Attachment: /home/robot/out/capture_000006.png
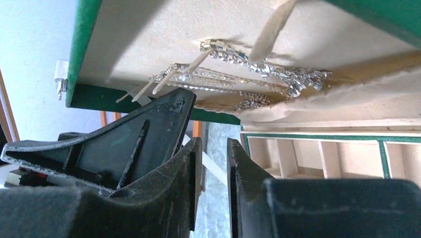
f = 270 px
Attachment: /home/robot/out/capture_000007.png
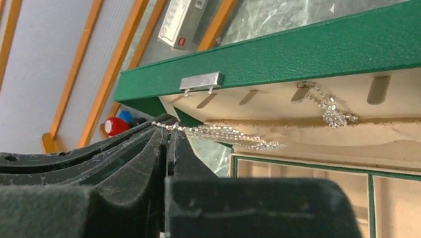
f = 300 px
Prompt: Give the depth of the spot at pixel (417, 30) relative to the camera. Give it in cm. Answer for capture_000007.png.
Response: 11.4

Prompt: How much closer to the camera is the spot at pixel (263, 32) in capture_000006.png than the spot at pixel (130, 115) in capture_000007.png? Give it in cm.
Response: 49.6

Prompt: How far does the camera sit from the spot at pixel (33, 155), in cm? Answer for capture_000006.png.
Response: 18.1

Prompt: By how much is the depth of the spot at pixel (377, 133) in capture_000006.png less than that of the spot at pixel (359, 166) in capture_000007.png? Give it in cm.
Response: 10.1

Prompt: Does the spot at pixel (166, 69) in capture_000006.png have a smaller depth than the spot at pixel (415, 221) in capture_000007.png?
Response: Yes.

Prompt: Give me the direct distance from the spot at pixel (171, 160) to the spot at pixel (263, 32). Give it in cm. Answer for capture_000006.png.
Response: 6.2

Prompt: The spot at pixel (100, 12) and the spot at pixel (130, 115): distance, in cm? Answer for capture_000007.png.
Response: 21.9

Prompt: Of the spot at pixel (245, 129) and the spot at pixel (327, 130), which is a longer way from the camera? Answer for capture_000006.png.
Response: spot at pixel (245, 129)

